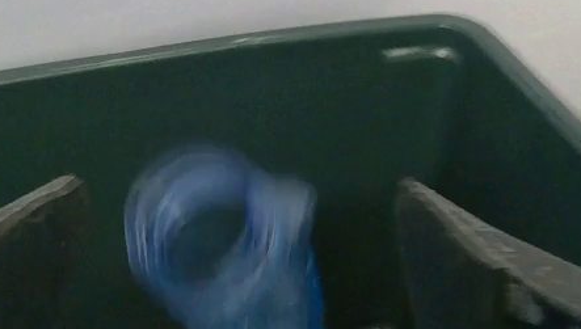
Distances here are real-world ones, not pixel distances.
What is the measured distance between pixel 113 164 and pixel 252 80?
0.080m

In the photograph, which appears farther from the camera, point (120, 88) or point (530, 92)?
point (120, 88)

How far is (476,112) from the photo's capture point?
26.7 centimetres

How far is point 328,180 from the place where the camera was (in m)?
0.315

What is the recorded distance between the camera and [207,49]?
256 mm

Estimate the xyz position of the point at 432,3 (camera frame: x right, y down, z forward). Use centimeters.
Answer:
(8.0, -9.2, 31.9)

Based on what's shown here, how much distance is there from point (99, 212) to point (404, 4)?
0.201 m

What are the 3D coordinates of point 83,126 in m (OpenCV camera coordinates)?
(-0.097, -0.018, 0.260)

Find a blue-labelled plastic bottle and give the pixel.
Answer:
[234,256]

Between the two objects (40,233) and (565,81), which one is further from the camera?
(565,81)

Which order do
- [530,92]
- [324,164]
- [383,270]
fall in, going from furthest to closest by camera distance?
[383,270]
[324,164]
[530,92]

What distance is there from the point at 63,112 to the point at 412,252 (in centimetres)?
18.3

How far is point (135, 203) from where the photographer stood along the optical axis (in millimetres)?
291

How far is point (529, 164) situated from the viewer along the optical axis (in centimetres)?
23.5

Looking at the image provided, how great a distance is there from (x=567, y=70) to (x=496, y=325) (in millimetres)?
346

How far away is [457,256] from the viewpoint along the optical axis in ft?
0.345

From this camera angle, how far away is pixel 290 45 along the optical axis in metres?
0.263

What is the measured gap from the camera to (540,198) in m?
0.230
